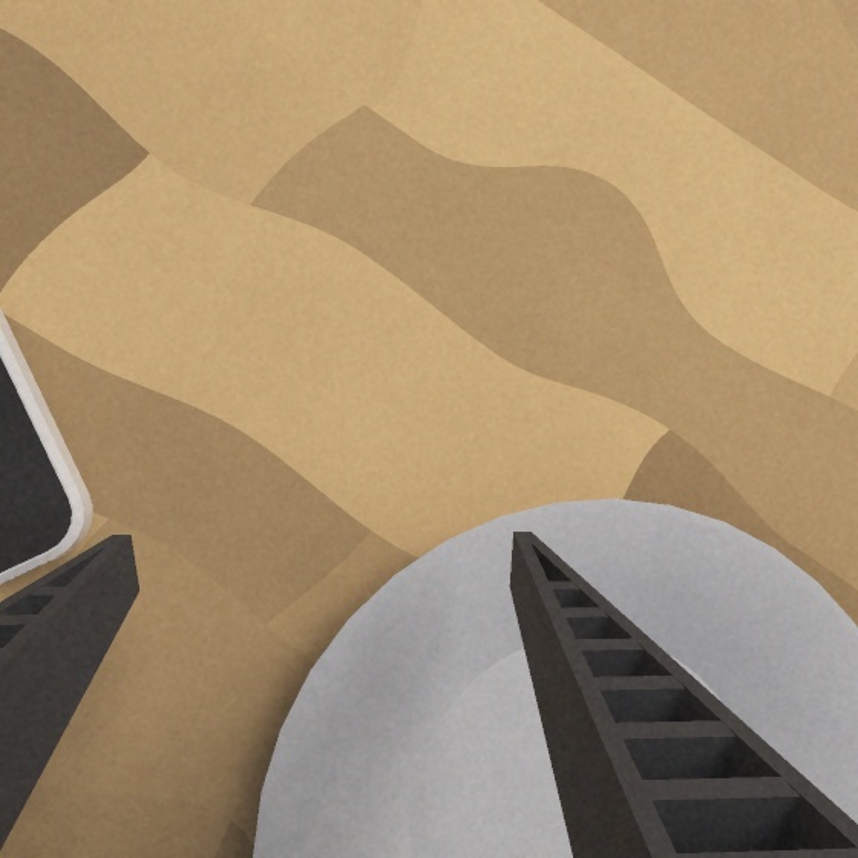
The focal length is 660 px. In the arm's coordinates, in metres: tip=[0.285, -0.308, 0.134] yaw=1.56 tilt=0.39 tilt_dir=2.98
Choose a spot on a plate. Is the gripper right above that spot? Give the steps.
Plate: at (461, 707)
Spot straight below the gripper: (334, 533)
Gap right in the picture ≈ 0.030 m
Gap up in the picture ≈ -0.041 m
Picture right, in the arm's axes = (cos(yaw), sin(yaw)) = (cos(1.56), sin(1.56)) = (0.011, 1.000)
Picture up, in the arm's axes = (-sin(yaw), cos(yaw)) = (-1.000, 0.011)
Move = gap right * picture right + gap up * picture up = 0.030 * (0.011, 1.000) + (-0.041) * (-1.000, 0.011) = (0.041, 0.030) m
Target = tip + move = (0.285, -0.308) + (0.041, 0.030) = (0.326, -0.278) m
Length of the move = sqrt(0.041^2 + 0.030^2) = 0.051 m
Lined up (within 0.02 m)? 0.051 >= 0.02, so no
